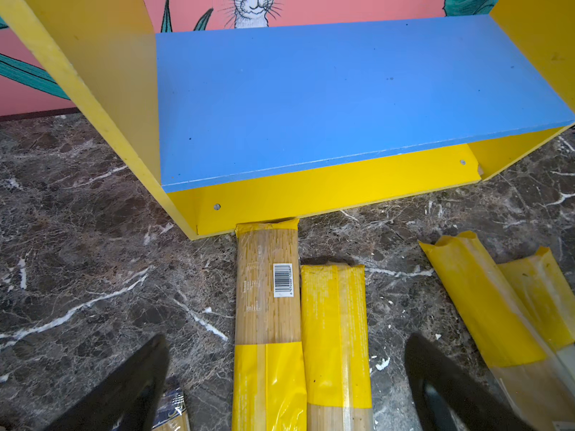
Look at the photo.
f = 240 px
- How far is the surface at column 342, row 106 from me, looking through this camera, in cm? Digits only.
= 26.9
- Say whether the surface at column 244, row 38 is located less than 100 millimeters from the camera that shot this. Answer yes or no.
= No
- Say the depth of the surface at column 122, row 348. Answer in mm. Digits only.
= 287
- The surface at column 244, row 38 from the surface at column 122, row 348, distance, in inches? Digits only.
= 15.0
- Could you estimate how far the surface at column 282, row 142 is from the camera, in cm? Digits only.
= 24.3
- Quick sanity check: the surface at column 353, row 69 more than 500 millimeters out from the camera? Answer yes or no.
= No
